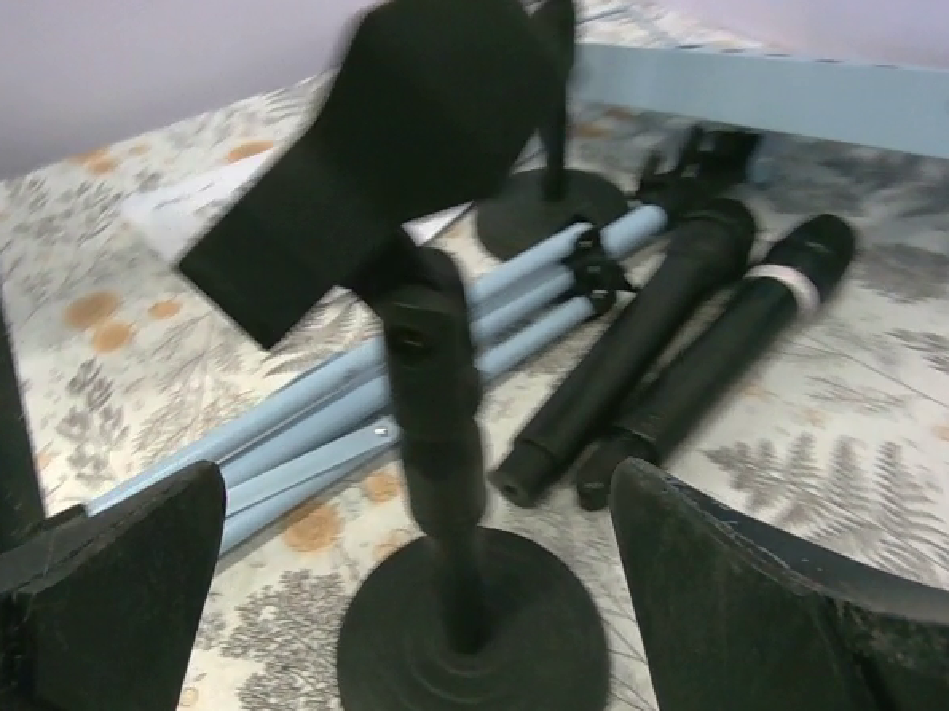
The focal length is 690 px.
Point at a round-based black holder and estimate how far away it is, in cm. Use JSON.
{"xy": [490, 705], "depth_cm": 25.1}
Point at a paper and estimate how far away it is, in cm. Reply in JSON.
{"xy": [171, 214], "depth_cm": 54.8}
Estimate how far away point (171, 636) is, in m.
0.12
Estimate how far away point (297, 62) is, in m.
0.75
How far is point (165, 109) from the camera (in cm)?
71.0
